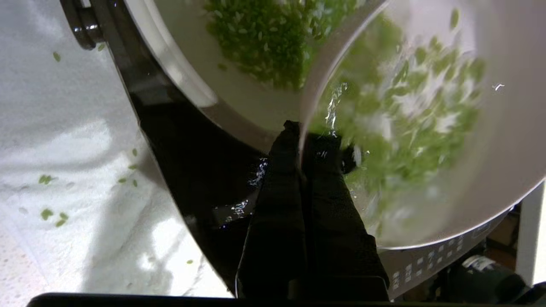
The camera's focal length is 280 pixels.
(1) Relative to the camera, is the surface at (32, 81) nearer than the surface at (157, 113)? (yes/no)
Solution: No
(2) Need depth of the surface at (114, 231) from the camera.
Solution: Seen from the camera, the surface at (114, 231) lies at a depth of 305 millimeters.
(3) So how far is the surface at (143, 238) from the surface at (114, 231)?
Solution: The vector from the surface at (143, 238) to the surface at (114, 231) has a length of 30 millimeters.
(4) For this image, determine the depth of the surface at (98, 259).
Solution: Relative to the camera, the surface at (98, 259) sits at a depth of 306 millimeters.
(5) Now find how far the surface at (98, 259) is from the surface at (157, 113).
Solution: In the real scene, the surface at (157, 113) and the surface at (98, 259) are separated by 254 millimeters, point to point.
